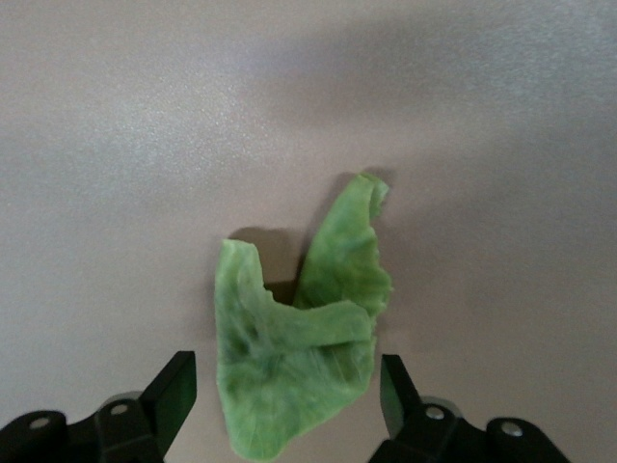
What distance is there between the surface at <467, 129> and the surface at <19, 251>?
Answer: roughly 20.0 centimeters
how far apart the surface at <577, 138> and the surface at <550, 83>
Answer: Looks like 2.4 centimeters.
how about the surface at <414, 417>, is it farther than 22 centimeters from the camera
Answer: nope
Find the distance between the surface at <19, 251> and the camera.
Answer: That's 16.8 centimeters.
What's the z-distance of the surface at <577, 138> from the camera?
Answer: It's roughly 14.2 centimeters from the lens.
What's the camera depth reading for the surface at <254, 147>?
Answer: Depth: 14.9 centimeters.
